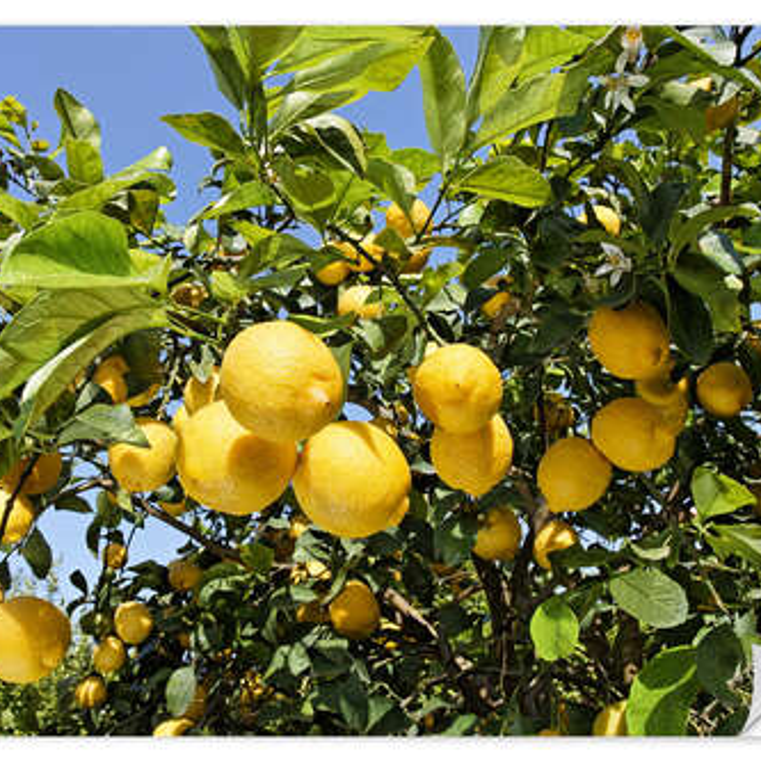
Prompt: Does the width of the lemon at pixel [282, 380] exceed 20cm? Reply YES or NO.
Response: NO

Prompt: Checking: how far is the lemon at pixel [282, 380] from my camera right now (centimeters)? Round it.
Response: 64cm or so.

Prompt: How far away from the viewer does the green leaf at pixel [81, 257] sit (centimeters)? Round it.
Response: Looks like 64cm.

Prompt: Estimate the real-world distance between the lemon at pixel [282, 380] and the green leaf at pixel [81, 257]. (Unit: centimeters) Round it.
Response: Approximately 15cm.

